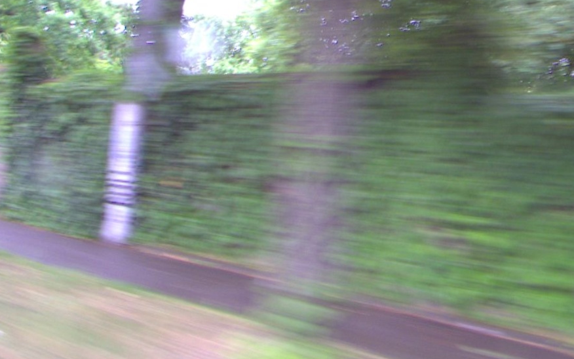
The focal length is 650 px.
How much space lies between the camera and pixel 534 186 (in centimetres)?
645

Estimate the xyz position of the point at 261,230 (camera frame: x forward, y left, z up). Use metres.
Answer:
(8.78, 0.32, -0.66)

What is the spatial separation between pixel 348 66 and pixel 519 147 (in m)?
3.19

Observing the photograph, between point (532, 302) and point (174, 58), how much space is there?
343 inches

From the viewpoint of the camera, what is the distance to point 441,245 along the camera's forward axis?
274 inches

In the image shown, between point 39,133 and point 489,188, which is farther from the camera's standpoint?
point 39,133

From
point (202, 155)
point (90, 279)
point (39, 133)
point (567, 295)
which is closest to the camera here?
point (567, 295)

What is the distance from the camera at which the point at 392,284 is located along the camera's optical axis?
716 cm

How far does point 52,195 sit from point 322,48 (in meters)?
8.20

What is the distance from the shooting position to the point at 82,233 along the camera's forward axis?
34.6ft

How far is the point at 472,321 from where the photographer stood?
659 centimetres

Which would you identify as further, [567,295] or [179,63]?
[179,63]

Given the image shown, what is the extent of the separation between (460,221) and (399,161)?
1.04 meters

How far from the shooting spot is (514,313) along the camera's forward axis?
6538 millimetres

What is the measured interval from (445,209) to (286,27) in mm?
3402

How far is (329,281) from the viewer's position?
436 centimetres

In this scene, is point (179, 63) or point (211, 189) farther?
point (179, 63)

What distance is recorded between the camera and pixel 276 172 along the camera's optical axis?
8.68 m

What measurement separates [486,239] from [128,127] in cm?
578

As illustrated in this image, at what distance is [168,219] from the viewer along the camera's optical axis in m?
9.60

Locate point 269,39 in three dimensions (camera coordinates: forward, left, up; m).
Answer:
(26.37, 0.60, 5.34)

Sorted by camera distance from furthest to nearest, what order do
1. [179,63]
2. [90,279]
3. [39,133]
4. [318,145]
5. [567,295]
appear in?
[179,63] > [39,133] > [90,279] > [567,295] > [318,145]

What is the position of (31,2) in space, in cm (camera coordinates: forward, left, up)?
(3153, 1128, 764)
